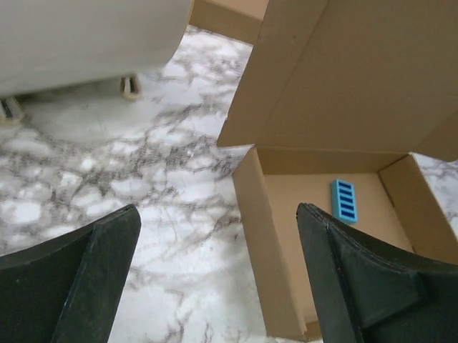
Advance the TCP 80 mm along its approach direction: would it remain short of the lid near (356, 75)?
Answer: Yes
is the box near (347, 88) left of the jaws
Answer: No
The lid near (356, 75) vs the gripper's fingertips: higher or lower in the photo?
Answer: Higher
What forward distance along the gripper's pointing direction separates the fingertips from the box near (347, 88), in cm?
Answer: 15.2
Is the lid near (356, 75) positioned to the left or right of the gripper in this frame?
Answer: right
